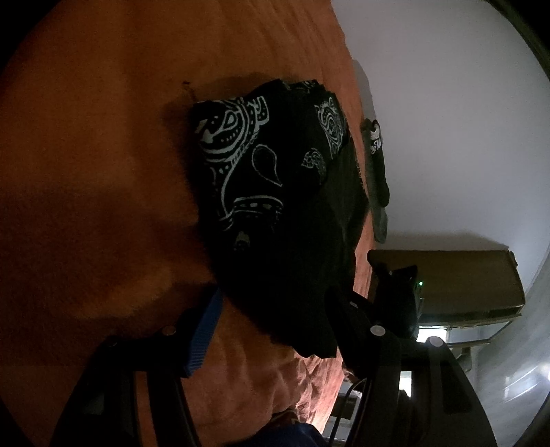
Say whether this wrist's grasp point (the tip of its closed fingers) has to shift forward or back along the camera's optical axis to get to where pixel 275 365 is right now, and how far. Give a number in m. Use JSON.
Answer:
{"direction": "forward", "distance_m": 0.050}

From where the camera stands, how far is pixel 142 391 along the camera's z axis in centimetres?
7.3

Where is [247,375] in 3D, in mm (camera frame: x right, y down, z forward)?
(-21, 119, 146)

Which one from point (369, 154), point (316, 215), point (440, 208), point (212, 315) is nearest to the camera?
point (212, 315)

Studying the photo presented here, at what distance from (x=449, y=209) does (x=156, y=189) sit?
5.304 feet

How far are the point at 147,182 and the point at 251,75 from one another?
0.121 metres

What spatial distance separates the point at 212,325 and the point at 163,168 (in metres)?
0.081

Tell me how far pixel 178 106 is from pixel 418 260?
1.671m

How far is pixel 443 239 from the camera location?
1.204 m

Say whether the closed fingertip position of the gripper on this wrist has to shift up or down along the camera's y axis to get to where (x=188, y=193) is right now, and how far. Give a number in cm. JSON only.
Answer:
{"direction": "up", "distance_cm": 5.6}

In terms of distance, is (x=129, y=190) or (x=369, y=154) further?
(x=369, y=154)

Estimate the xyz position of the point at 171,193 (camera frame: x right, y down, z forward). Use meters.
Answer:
(-0.050, -0.019, 0.094)

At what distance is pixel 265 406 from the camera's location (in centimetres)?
15.8

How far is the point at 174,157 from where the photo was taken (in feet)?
0.304

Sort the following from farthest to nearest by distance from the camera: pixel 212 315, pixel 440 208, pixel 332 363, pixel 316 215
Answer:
pixel 440 208 → pixel 332 363 → pixel 316 215 → pixel 212 315

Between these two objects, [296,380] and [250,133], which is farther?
[296,380]

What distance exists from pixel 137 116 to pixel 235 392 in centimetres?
19.2

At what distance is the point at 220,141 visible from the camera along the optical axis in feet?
0.288

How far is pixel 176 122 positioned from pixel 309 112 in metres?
0.119

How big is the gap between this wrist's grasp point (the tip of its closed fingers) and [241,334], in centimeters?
4.9

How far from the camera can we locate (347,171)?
0.815ft

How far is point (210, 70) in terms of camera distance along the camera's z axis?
0.099m

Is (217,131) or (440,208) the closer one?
(217,131)

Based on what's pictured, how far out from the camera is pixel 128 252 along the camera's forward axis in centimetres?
7.6

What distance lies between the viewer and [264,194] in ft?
0.409

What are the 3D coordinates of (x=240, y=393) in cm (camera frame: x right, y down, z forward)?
(-2.7, 13.2, 13.5)

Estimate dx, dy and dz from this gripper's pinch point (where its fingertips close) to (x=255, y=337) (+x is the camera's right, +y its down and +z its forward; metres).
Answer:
(-0.014, 0.050, 0.027)
